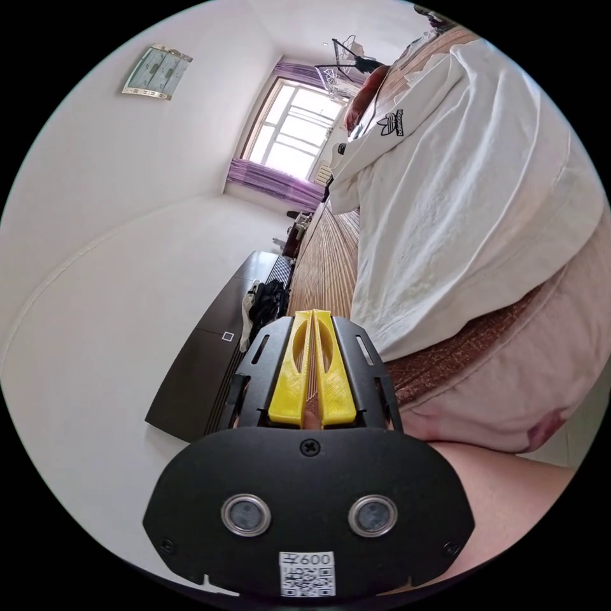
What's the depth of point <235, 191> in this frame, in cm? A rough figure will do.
Estimated at 366 cm.
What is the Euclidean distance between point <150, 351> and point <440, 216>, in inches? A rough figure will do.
Best guess: 66 in.
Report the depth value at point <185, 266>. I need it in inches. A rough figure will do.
70 in from the camera.
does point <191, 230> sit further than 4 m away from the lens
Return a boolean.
False
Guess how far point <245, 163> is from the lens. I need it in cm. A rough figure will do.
Its depth is about 318 cm.
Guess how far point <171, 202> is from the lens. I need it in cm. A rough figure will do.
Depth: 228 cm.
